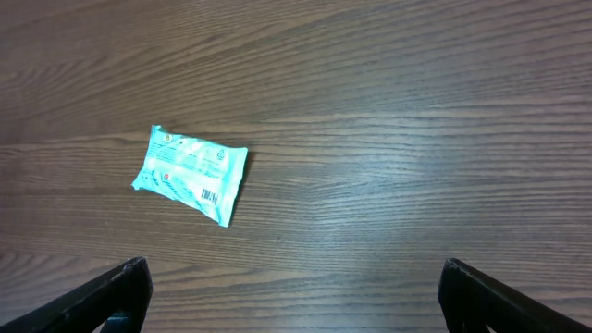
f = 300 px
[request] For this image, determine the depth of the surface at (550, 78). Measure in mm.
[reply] 269
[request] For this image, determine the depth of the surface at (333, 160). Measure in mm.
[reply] 314
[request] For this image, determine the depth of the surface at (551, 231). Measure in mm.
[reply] 251
